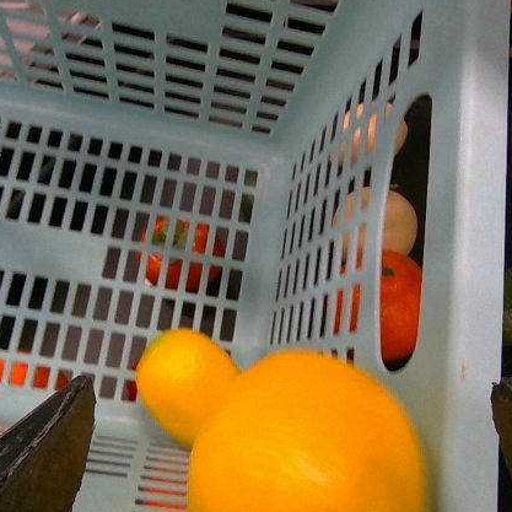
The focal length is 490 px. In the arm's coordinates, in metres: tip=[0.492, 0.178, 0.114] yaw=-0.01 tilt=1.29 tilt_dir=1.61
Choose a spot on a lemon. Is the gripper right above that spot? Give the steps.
Lemon: pixel (307, 469)
Spot straight below the gripper: (300, 474)
Offset right in the image ≈ 0.002 m
Offset up in the image ≈ 0.001 m
Image right, in the arm's axes = (cos(yaw), sin(yaw)) = (cos(-0.01), sin(-0.01)) = (1.000, -0.010)
Image up, in the arm's axes = (-sin(yaw), cos(yaw)) = (0.010, 1.000)
Move = offset right × image right + offset up × image up = 0.002 × (1.000, -0.010) + 0.001 × (0.010, 1.000) = (0.002, 0.001) m
New position = tip + move = (0.492, 0.178) + (0.002, 0.001) = (0.494, 0.179) m
Length of the move = √(0.002² + 0.001²) = 0.002 m
Lined up (within 0.02 m)? 0.002 < 0.02, so yes
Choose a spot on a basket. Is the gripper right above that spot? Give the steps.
Basket: pixel (37, 120)
Spot straight below the gripper: (300, 474)
Offset right in the image ≈ -0.165 m
Offset up in the image ≈ 0.257 m
Image right, in the arm's axes = (cos(yaw), sin(yaw)) = (cos(-0.01), sin(-0.01)) = (1.000, -0.010)
Image up, in the arm's axes = (-sin(yaw), cos(yaw)) = (0.010, 1.000)
Move = offset right × image right + offset up × image up = -0.165 × (1.000, -0.010) + 0.257 × (0.010, 1.000) = (-0.162, 0.259) m
New position = tip + move = (0.492, 0.178) + (-0.162, 0.259) = (0.330, 0.437) m
Length of the move = √((-0.162)² + 0.259²) = 0.305 m
Lined up (within 0.02 m)? 0.305 ≥ 0.02, so no
